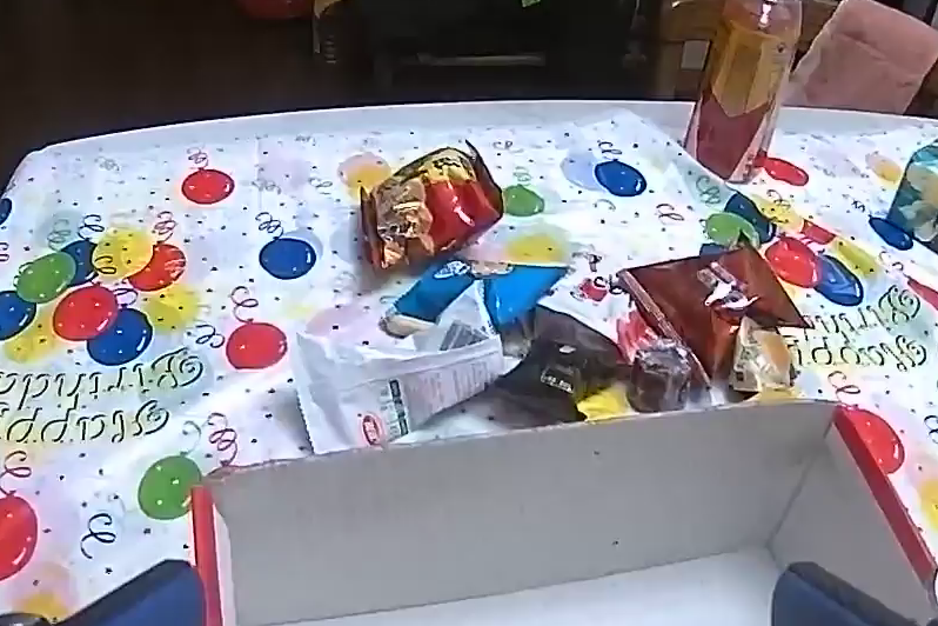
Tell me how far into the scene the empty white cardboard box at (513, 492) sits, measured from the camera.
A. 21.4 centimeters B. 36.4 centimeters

B

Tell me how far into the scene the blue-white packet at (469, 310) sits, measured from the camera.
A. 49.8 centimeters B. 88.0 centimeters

A

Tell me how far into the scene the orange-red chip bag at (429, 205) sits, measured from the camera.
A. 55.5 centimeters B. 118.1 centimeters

A

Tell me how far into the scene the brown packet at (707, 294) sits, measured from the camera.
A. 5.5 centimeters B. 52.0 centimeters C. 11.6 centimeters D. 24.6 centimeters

B

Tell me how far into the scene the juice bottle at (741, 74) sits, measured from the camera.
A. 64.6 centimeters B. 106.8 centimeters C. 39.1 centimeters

A

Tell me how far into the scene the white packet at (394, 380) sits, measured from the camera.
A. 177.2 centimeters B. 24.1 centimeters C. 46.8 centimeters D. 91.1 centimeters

C

